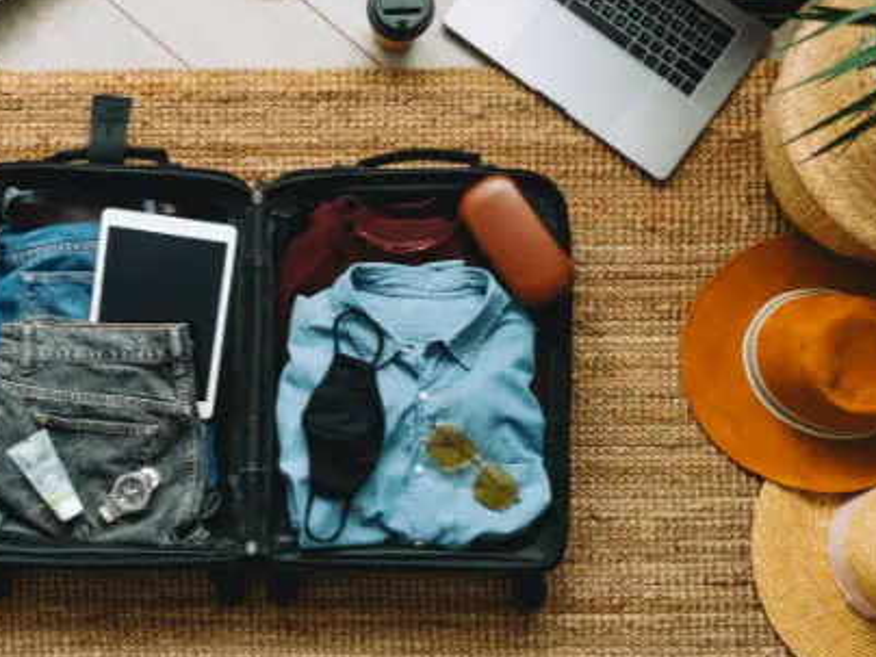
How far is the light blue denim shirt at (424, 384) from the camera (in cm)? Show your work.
Edges: (447, 259), (447, 549)
True span ≈ 29.0 cm
Span in pixels = 549 − 259 = 290 px
Focal length ≈ 1210 px
Depth = focal length × true span ÷ span in pixels = 1210 × 29.0 ÷ 290 = 121.0 cm
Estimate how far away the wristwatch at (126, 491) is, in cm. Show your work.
Edges: (98, 508), (162, 482)
True span ≈ 6.9 cm
Span in pixels = √((162 − 98)² + (508 − 482)²) = 69 px
Depth = focal length × true span ÷ span in pixels = 1210 × 6.9 ÷ 69 = 121.0 cm
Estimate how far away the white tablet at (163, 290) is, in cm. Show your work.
Edges: (227, 223), (201, 419)
True span ≈ 19.8 cm
Span in pixels = √((227 − 201)² + (419 − 223)²) = 198 px
Depth = focal length × true span ÷ span in pixels = 1210 × 19.8 ÷ 198 = 121.0 cm
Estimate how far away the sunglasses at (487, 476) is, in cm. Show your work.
Edges: (431, 432), (512, 506)
True span ≈ 11.0 cm
Span in pixels = √((512 − 431)² + (506 − 432)²) = 110 px
Depth = focal length × true span ÷ span in pixels = 1210 × 11.0 ÷ 110 = 121.0 cm
